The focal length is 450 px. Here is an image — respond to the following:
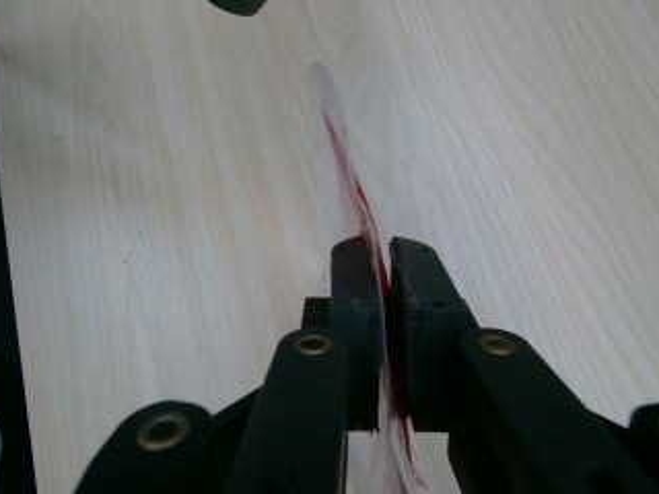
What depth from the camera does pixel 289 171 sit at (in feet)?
0.96

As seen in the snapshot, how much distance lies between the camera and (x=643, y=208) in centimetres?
29.7

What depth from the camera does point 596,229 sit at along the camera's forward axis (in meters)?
0.29

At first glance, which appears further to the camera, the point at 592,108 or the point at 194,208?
the point at 592,108

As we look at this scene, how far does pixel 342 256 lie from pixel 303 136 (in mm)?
218

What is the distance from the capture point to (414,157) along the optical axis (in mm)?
299

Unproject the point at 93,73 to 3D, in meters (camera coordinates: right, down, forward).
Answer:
(-0.159, -0.118, 0.305)

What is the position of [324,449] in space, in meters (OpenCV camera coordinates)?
(-0.001, 0.023, 0.050)

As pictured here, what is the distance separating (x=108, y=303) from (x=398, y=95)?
0.758ft

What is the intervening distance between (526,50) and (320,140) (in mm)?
170

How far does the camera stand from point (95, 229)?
0.28 meters

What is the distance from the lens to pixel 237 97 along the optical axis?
30.5 cm

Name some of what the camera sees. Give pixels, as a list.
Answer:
- thin clear-and-red film [353,194]

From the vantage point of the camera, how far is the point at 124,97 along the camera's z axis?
0.30m

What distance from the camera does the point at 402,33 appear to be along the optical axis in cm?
32.3

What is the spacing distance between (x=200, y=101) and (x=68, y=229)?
0.12m

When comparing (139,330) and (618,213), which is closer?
(139,330)

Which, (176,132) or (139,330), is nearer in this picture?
(139,330)
